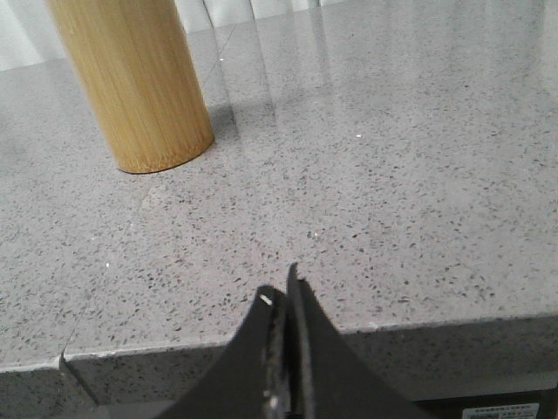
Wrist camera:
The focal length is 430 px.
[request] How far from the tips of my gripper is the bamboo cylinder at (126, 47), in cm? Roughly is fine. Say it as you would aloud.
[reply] twenty-two centimetres
